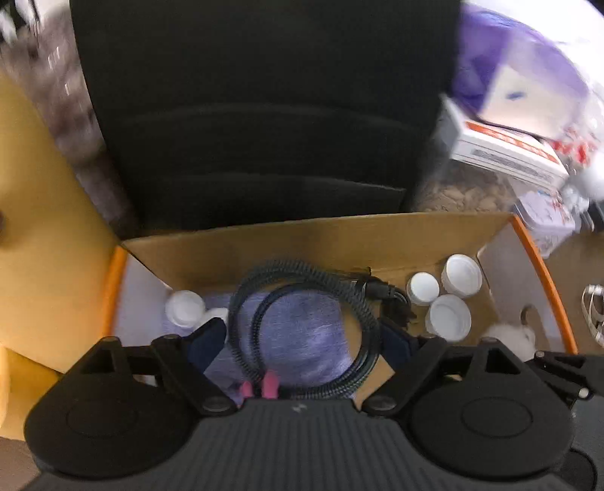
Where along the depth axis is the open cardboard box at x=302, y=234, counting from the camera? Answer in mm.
179 mm
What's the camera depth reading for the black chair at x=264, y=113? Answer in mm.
149 mm
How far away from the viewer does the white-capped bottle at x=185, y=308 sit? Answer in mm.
191 mm
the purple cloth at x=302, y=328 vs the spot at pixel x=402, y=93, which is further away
The purple cloth at x=302, y=328
